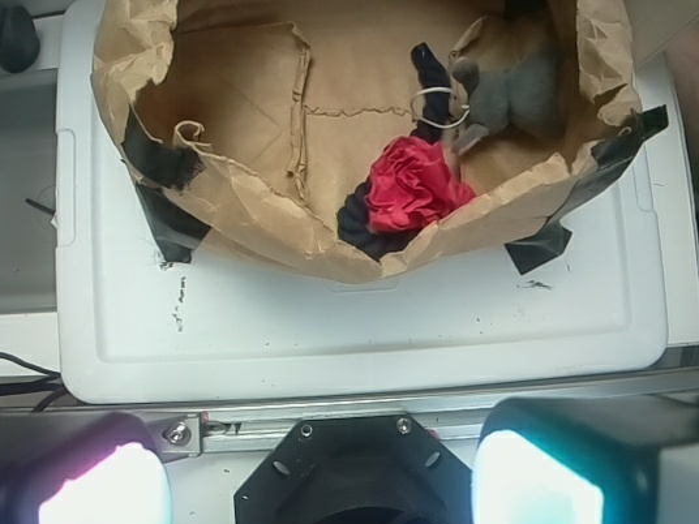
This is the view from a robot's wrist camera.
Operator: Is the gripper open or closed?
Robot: The gripper looks open, with a wide gap between its two fingers.
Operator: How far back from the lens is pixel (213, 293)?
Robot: 27.6 cm
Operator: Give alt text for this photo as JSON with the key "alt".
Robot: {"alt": "Wrist camera view of an open brown paper bag holding a few soft items, on a white plastic surface"}
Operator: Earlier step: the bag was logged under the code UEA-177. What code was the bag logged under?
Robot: The bag was logged under the code UEA-177.
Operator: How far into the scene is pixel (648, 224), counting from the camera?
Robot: 30.9 cm
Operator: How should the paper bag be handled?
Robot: Gently, to avoid tearing the paper.
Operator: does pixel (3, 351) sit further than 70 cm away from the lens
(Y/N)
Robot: N
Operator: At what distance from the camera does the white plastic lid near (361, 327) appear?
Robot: 28.1 cm
